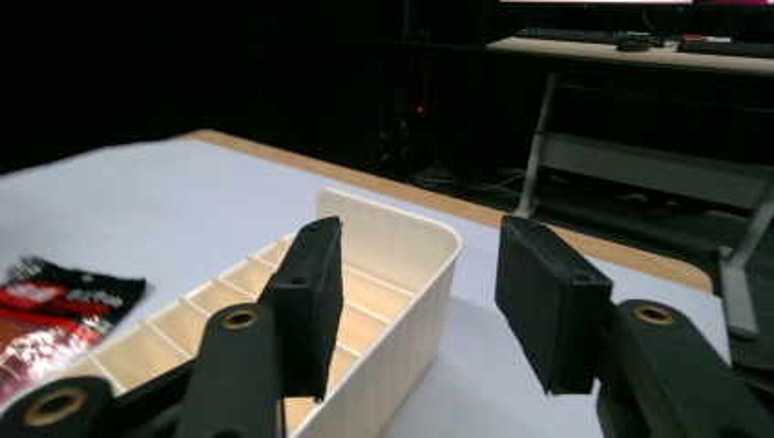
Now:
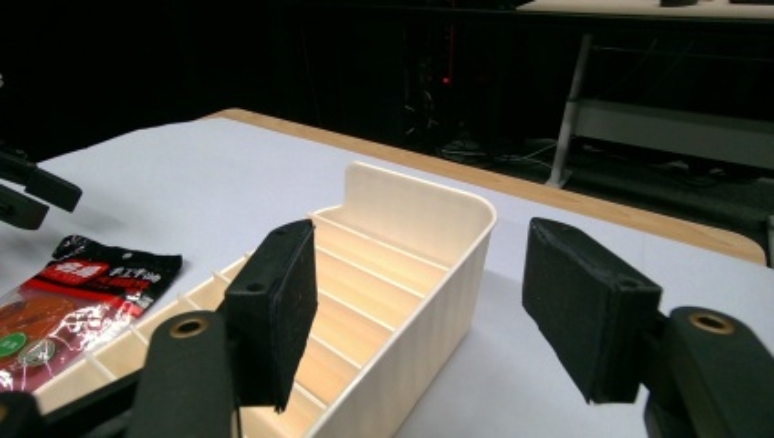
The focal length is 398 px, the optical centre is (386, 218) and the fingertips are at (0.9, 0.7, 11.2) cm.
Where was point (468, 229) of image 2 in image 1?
[434, 256]
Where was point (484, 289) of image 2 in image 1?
[450, 315]
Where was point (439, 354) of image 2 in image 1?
[404, 381]
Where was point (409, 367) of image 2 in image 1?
[375, 393]
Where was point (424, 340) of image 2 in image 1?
[390, 365]
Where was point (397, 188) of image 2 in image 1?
[367, 215]
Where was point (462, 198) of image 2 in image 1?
[429, 225]
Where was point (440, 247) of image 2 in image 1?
[407, 273]
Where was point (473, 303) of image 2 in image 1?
[439, 330]
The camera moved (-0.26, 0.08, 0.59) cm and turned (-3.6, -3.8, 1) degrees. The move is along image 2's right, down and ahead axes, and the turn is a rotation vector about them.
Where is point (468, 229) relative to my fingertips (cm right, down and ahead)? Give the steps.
Same point in image 1: (434, 256)
Lens distortion: small
With the camera's turn undone = (434, 256) rotated by (3.6, 3.8, -1) degrees = (461, 230)
Shift in x = 461 - 468 = -7 px, too small to triangulate
Depth ~ 25.4 cm
Right of the camera = (x - centre x) * depth / focal length = (468 - 386) * 25.4 / 398 = 5.2 cm
Down from the camera = (y - centre y) * depth / focal length = (229 - 218) * 25.4 / 398 = 0.7 cm
From the fingertips = (right, down, depth) - fingertips = (5.2, 0.7, 25.4) - (0.9, 0.7, 11.2) = (4.3, 0.0, 14.2) cm
If I closed now, would that point be between the fingertips? no
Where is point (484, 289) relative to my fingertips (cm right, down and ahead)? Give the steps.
Same point in image 1: (450, 315)
Lens distortion: small
With the camera's turn undone = (450, 315) rotated by (3.6, 3.8, -1) degrees = (478, 289)
Shift in x = 478 - 484 = -6 px, too small to triangulate
Depth ~ 31.1 cm
Right of the camera = (x - centre x) * depth / focal length = (484 - 386) * 31.1 / 398 = 7.7 cm
Down from the camera = (y - centre y) * depth / focal length = (289 - 218) * 31.1 / 398 = 5.5 cm
From the fingertips = (right, down, depth) - fingertips = (7.7, 5.5, 31.1) - (0.9, 0.7, 11.2) = (6.8, 4.8, 19.9) cm
If I closed now, would that point be between the fingertips? no
